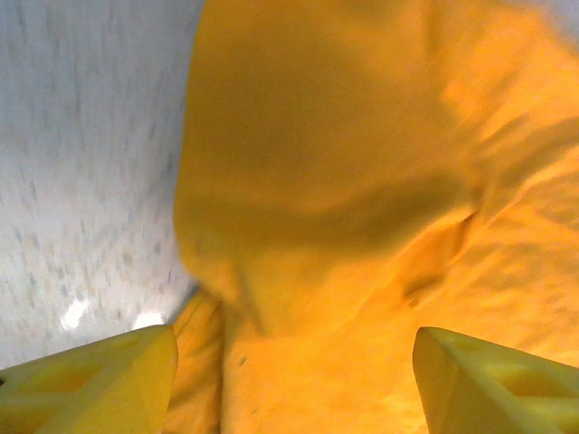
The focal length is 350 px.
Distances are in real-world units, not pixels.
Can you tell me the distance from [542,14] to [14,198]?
27.6 centimetres

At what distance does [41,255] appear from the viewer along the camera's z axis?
0.505 feet

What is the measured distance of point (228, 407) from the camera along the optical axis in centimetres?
17.3

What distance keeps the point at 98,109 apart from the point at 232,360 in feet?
0.424

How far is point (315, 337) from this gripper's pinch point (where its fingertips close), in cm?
9.8

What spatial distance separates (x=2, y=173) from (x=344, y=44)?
0.158 m

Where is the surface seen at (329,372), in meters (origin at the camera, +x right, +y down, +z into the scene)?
(0.022, 0.085, 0.192)

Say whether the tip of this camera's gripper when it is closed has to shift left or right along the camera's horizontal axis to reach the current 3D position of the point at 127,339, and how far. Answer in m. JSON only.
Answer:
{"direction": "left", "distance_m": 0.039}

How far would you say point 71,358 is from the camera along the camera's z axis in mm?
72

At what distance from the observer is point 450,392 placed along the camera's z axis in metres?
0.073

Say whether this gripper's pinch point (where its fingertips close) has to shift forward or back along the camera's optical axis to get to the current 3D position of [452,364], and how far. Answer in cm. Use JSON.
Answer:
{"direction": "back", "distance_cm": 2.1}

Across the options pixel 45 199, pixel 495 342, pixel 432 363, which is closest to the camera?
pixel 432 363

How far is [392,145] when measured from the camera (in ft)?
0.583

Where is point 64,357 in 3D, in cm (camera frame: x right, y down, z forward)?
(-4.6, 2.9, 7.2)

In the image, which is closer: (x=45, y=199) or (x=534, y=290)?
(x=45, y=199)

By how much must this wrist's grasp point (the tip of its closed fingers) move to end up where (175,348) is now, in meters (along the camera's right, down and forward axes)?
(-0.032, 0.001, 0.001)

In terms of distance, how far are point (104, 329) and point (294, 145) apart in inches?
4.89

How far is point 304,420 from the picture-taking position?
19.3 cm

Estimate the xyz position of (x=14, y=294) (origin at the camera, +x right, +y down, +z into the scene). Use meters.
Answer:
(-0.122, 0.034, 0.154)

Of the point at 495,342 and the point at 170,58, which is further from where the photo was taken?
the point at 495,342

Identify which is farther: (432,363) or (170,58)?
(170,58)

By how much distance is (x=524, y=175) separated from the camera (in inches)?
7.87

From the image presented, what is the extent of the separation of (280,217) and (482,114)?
125mm

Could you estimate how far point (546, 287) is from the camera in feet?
0.716

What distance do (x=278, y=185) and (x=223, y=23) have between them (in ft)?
0.244

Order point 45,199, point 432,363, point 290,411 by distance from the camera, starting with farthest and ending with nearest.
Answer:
point 290,411 → point 45,199 → point 432,363

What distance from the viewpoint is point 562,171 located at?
20.7 cm
